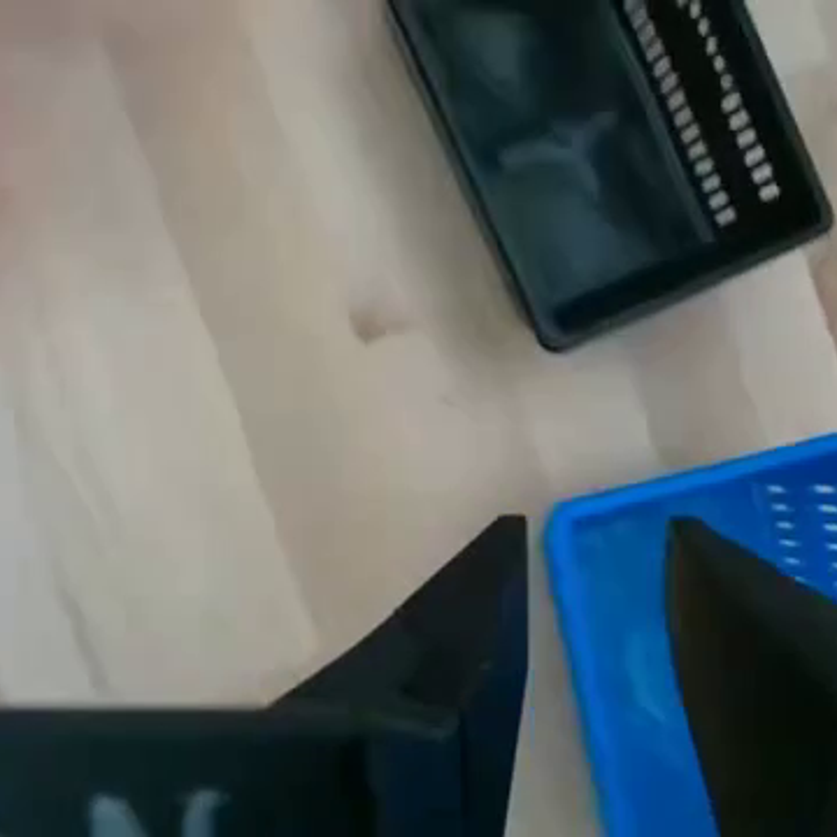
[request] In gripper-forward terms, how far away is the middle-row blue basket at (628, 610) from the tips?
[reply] 14.7 centimeters
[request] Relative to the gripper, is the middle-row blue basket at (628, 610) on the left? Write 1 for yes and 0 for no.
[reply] 0
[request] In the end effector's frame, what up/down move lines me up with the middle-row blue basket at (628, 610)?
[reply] 11.2 centimeters down
